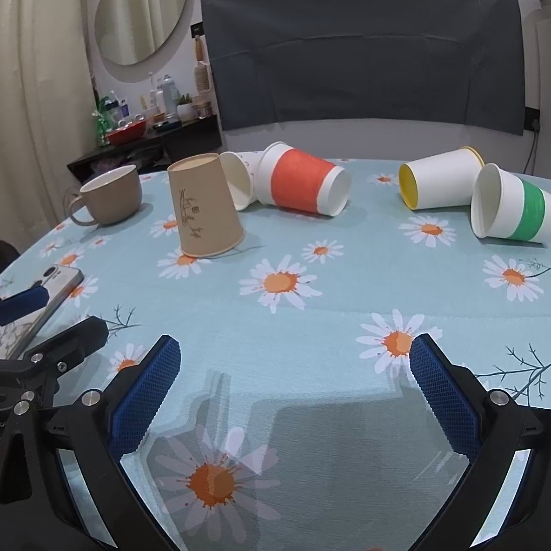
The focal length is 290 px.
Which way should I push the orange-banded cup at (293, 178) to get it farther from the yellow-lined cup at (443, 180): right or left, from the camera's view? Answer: Left
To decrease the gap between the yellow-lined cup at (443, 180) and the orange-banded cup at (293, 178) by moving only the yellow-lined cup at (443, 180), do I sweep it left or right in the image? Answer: Left
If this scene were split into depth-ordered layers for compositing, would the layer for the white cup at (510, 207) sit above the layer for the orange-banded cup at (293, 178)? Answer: Yes
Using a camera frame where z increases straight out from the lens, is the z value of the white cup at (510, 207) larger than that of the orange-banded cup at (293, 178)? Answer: No
